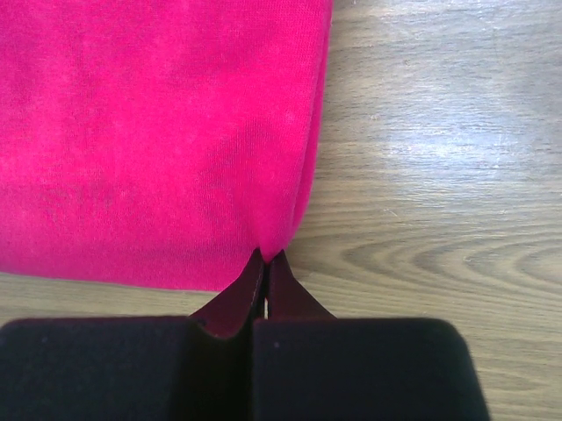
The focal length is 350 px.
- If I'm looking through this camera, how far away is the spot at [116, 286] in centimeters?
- roughly 17.3 centimetres
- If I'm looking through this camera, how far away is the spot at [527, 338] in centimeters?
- roughly 15.7 centimetres
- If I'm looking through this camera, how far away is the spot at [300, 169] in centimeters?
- roughly 12.6 centimetres
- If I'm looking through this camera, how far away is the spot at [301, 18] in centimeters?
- roughly 10.7 centimetres
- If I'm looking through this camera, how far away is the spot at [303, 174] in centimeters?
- roughly 12.9 centimetres
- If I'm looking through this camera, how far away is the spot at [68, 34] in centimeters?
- roughly 11.9 centimetres
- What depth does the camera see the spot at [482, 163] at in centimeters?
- roughly 12.2 centimetres
